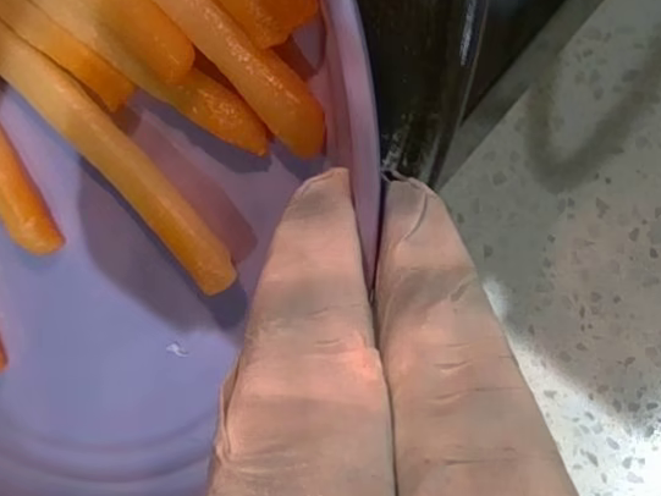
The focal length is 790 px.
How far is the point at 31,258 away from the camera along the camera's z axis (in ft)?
0.577

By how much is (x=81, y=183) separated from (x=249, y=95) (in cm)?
5.2

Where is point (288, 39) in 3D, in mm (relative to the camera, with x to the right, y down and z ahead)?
(-7, -35, 132)

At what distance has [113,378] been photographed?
0.569ft

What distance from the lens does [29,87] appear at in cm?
15.0

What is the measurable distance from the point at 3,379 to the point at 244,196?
0.082 meters

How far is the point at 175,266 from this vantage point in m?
0.163

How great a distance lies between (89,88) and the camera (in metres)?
0.148

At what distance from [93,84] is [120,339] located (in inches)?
2.25

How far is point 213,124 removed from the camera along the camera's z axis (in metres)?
0.141

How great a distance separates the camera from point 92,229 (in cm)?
16.8

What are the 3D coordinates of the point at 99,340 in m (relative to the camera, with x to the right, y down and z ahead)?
(-0.052, 0.021, 0.174)

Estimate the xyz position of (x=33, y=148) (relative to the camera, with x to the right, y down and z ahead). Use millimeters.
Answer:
(-64, -21, 166)

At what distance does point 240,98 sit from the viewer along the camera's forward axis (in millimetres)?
140

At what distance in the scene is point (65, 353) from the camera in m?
0.177

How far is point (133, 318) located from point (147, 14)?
2.65 inches

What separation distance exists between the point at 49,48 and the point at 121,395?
7.6cm
